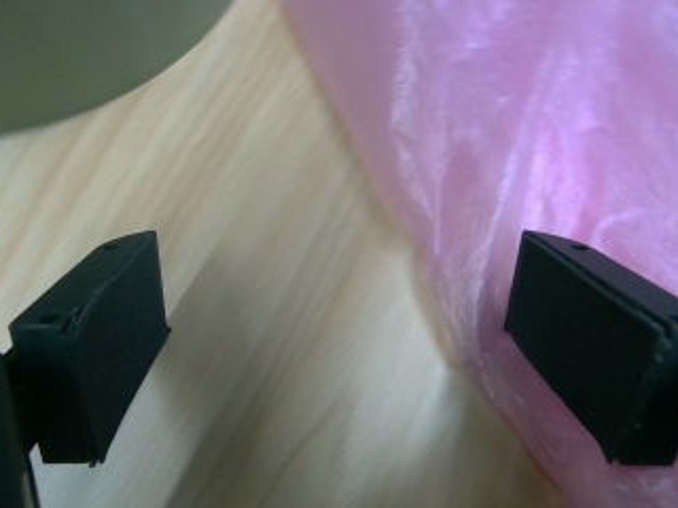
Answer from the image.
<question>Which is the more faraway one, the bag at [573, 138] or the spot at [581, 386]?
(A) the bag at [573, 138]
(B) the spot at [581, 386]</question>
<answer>A</answer>
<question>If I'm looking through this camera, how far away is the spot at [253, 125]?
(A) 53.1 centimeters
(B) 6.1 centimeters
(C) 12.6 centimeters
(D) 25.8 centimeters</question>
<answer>C</answer>
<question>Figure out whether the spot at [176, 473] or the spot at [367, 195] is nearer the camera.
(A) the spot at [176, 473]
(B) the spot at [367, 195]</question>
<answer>A</answer>
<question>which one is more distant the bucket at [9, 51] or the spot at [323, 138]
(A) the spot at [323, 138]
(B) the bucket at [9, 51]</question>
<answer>A</answer>
